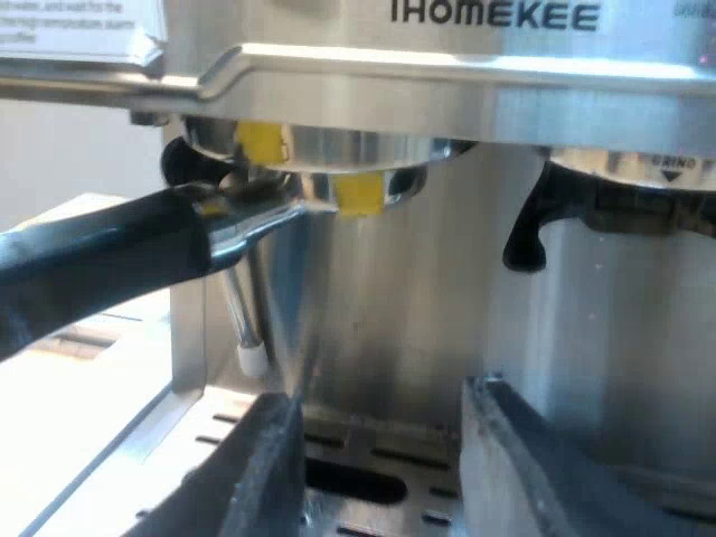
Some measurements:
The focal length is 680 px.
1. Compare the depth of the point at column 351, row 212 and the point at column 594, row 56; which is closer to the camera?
The point at column 594, row 56 is closest.
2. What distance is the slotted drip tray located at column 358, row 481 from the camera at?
The slotted drip tray located at column 358, row 481 sits about 29.2 centimeters away.
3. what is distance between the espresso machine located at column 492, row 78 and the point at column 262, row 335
Somewhere around 20.9 centimeters.
